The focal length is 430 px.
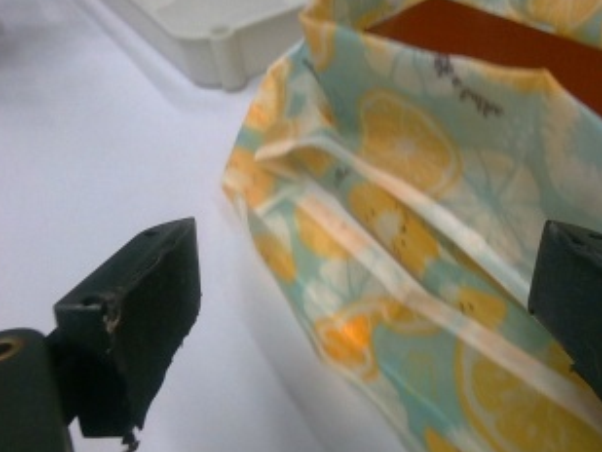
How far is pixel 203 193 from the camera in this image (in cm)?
21.6

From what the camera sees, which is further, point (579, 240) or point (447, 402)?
point (447, 402)

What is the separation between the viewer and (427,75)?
0.429 feet

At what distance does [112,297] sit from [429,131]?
122 mm

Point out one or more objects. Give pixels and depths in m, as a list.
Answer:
- dark red slab (595, 90): 0.145 m

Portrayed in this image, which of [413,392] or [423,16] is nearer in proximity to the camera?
[413,392]

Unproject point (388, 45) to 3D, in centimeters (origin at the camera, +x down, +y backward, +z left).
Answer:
(-5.9, -13.6, -2.9)

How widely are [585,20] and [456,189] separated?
131mm

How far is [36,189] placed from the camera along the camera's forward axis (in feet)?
0.762

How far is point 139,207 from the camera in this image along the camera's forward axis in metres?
0.214

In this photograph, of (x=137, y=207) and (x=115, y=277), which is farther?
(x=137, y=207)

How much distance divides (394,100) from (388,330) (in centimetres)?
8.1

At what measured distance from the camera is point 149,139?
0.253 meters

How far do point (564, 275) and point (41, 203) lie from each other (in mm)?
235

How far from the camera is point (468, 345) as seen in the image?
0.421 ft

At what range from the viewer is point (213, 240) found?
19.3cm

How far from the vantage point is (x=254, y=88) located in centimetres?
28.0

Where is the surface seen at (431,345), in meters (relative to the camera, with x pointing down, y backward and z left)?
(0.038, -0.134, -0.042)
